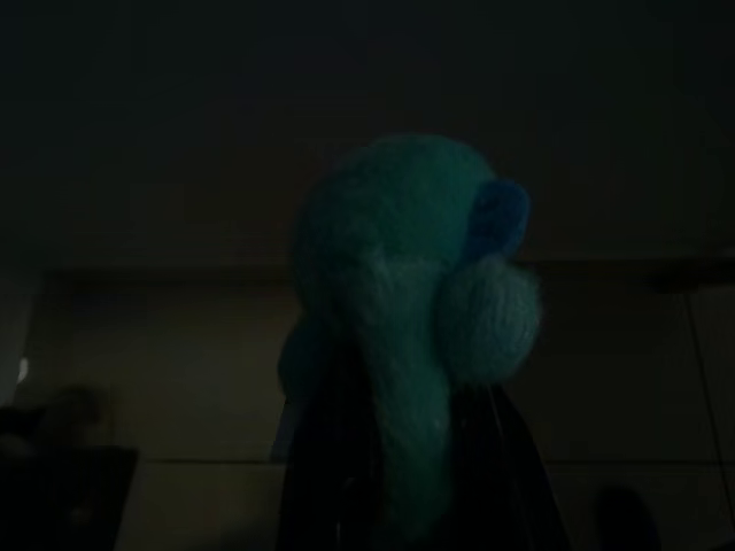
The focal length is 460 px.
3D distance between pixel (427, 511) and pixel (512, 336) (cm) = 3
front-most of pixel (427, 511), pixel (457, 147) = pixel (427, 511)
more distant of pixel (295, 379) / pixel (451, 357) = pixel (295, 379)
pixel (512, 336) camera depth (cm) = 7
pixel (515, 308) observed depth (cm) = 7
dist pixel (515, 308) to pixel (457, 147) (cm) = 5
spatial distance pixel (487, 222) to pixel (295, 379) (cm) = 6
